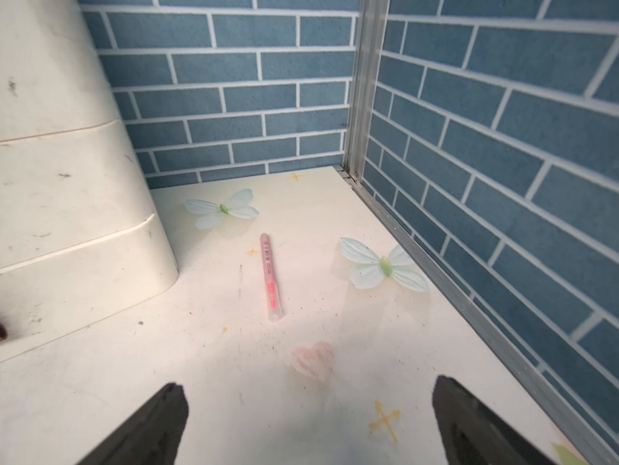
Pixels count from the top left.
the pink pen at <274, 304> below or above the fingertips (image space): above
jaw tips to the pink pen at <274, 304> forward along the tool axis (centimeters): 14.5
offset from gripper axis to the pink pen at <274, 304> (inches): 1.2 left, 3.2 down
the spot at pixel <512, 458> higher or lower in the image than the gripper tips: lower
